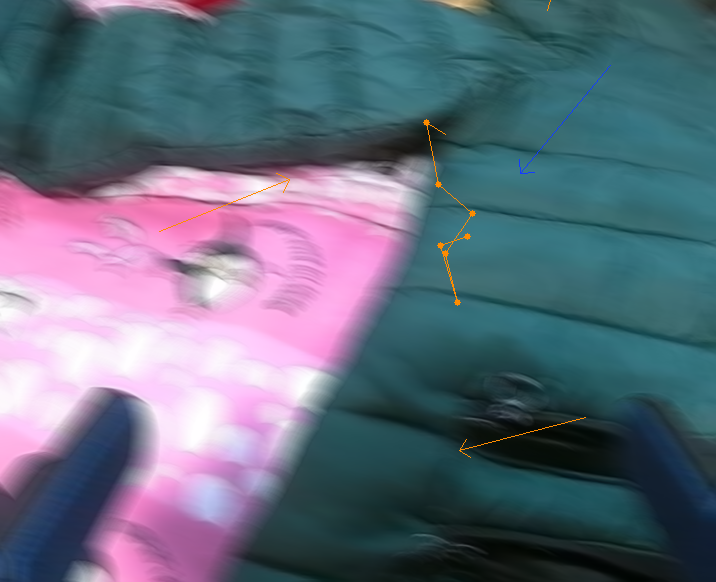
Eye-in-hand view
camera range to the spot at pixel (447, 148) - 25 cm
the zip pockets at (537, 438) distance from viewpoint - 16 cm
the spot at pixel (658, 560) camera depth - 13 cm
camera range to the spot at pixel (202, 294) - 23 cm
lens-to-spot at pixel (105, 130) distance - 26 cm
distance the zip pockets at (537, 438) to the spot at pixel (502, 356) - 3 cm
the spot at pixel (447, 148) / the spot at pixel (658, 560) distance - 19 cm
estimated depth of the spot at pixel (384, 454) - 16 cm
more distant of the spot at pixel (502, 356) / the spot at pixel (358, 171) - the spot at pixel (358, 171)
